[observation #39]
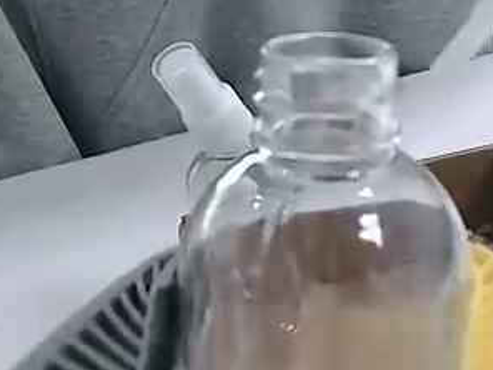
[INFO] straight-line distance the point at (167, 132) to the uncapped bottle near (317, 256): 428 mm
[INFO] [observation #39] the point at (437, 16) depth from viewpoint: 511 mm
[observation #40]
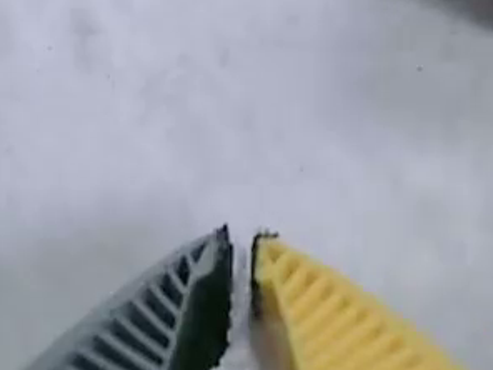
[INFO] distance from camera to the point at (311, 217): 168 mm
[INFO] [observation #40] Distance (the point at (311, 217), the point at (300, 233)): 4 mm
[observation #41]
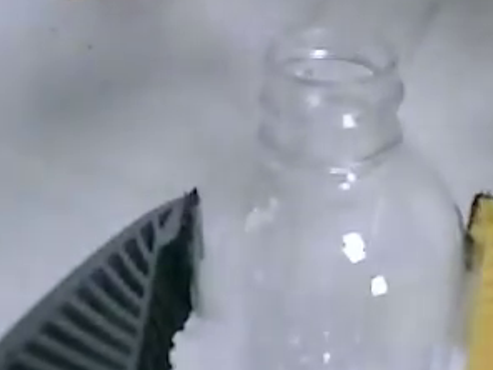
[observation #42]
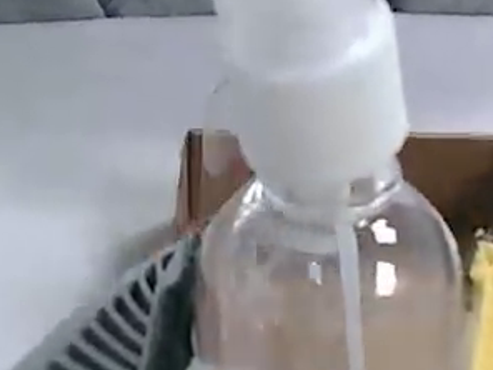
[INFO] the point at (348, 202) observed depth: 101 mm
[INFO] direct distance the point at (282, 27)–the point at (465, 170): 333 mm
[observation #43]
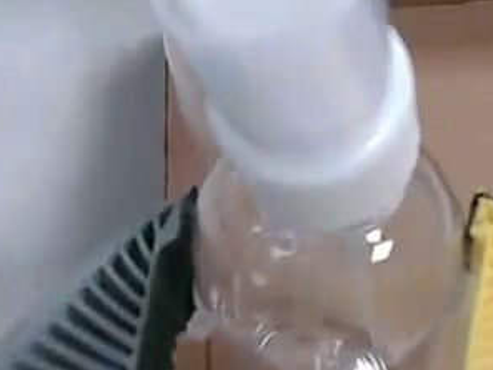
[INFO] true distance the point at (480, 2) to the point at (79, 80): 146 mm
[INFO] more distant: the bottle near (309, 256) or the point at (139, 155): the point at (139, 155)
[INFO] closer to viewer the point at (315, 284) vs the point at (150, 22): the point at (315, 284)
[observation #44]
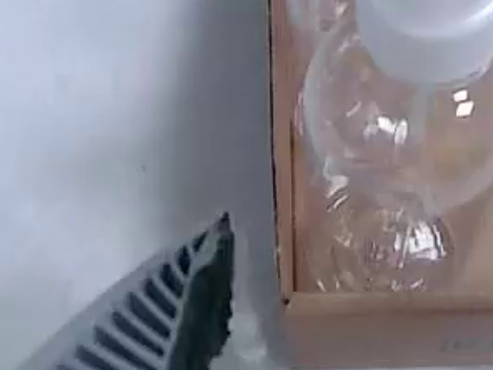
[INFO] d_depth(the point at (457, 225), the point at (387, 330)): 43 mm
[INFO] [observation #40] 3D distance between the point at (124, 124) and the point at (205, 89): 21 mm
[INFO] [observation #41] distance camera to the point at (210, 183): 163 mm
